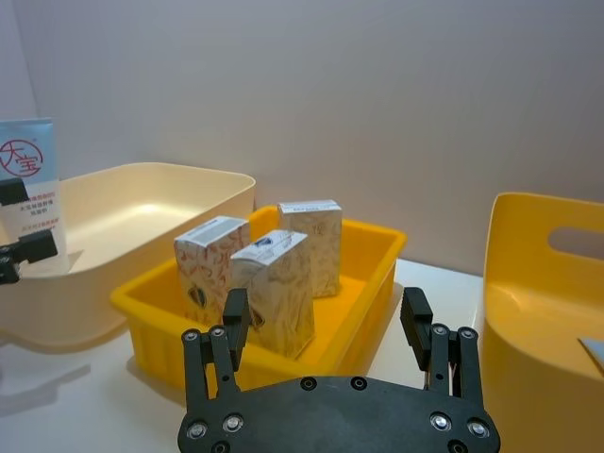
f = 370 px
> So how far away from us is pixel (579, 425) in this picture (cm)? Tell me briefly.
I'd say 16.3 cm.
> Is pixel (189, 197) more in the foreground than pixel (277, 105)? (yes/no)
no
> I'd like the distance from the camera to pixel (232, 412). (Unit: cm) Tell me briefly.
Around 11.4 cm.
